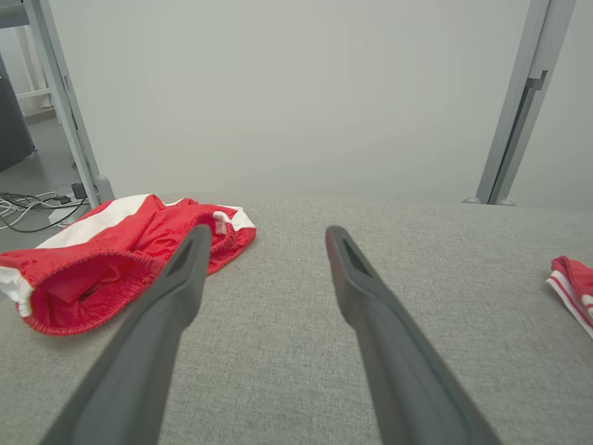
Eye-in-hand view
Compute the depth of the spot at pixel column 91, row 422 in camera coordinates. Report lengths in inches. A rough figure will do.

2

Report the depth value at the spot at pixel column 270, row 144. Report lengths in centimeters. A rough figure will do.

71

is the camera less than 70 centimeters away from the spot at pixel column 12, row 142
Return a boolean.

false

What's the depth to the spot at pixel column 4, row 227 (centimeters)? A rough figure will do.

112

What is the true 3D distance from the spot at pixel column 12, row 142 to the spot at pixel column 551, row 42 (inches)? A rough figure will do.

93

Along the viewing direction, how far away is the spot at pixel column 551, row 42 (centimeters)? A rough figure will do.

53

